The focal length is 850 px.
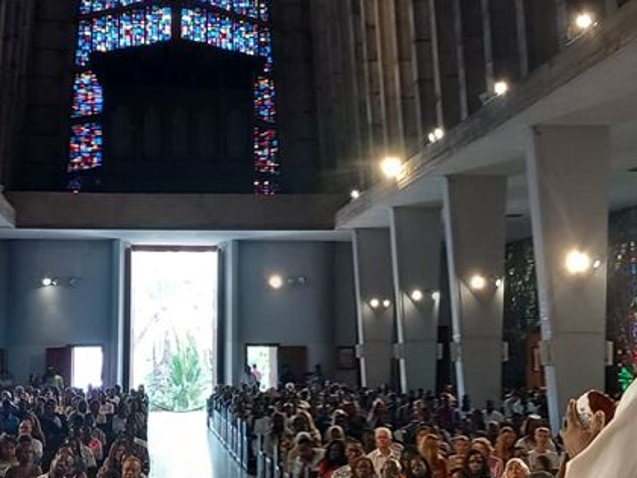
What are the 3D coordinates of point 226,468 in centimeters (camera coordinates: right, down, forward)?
(-167, 415, 1546)

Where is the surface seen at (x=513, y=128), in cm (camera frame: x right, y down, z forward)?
(297, -169, 1319)

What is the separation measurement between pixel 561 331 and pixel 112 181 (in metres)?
18.7

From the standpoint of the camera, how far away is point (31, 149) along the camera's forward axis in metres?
29.3

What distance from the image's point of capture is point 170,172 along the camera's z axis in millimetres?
28197

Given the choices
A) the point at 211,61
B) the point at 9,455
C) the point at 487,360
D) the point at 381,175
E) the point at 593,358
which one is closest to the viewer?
the point at 9,455

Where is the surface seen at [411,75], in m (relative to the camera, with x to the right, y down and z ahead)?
(2.18, -3.85, 20.13)

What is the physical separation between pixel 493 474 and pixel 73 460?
4264 mm

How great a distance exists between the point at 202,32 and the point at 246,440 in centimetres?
1984

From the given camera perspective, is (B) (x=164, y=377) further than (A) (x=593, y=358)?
Yes

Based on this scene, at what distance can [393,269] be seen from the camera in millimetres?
21868

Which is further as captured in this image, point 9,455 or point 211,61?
point 211,61

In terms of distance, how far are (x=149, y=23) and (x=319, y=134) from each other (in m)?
7.78

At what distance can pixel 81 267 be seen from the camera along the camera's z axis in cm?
2771

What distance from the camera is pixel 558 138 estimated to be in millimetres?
12968

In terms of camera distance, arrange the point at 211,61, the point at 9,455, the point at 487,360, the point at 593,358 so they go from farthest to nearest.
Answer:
1. the point at 211,61
2. the point at 487,360
3. the point at 593,358
4. the point at 9,455

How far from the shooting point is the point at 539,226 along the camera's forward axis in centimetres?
1288

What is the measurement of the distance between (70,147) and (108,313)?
20.3 ft

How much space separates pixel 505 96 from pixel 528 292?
1547cm

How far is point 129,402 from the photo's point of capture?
16.5 m

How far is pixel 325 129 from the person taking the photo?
94.1ft

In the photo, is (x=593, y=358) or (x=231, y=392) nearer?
(x=593, y=358)

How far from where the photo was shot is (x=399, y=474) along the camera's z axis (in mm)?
6558
